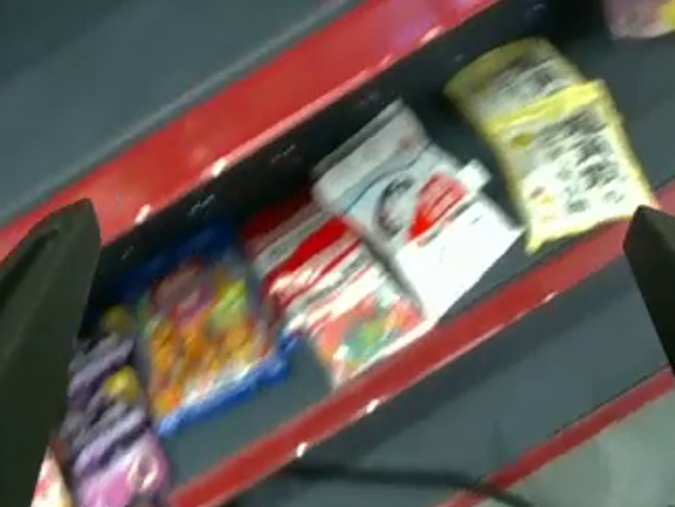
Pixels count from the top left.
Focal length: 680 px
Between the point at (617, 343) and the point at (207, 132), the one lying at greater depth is the point at (617, 343).
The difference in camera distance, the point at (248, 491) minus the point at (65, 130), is 68.1 centimeters.
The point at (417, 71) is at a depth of 88.0 centimeters.
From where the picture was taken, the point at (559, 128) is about 80.0 centimeters away.
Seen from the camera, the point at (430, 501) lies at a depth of 104.0 centimeters.
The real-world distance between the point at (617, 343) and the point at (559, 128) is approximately 42.9 centimeters.
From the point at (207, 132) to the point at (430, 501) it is 79.5 centimeters.
